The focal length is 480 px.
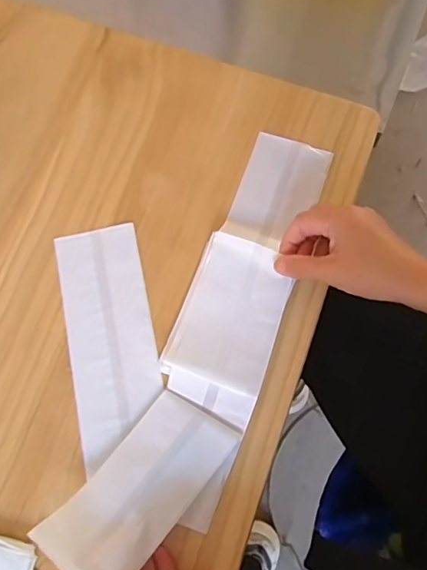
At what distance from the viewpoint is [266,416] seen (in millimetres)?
402

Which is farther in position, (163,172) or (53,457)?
(163,172)

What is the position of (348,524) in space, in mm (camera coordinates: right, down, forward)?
(131, 233, 450)

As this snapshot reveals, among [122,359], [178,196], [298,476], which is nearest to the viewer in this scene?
[122,359]

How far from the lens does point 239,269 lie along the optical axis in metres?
0.425

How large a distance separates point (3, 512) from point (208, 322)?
0.744ft

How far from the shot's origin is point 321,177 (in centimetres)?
46.2

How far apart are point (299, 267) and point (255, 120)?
177 mm

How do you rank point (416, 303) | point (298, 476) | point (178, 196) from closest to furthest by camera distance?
point (416, 303) → point (178, 196) → point (298, 476)

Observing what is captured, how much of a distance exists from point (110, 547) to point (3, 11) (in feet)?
1.746

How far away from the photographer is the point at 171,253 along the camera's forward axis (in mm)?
451

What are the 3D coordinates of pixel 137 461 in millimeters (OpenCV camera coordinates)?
(-59, 140, 377)

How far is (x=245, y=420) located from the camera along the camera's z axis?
39.8 cm

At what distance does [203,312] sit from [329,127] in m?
0.224

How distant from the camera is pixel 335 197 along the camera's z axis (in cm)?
45.7

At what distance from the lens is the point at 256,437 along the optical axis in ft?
1.296

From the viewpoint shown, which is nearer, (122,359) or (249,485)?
(249,485)

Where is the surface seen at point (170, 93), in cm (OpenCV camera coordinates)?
(-4.2, -18.9, 49.8)

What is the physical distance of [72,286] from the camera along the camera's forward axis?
0.443m

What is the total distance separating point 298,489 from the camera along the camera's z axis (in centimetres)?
86.0

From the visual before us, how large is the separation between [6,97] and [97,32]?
0.375ft

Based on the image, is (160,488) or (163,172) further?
(163,172)

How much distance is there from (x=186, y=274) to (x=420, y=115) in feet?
2.858
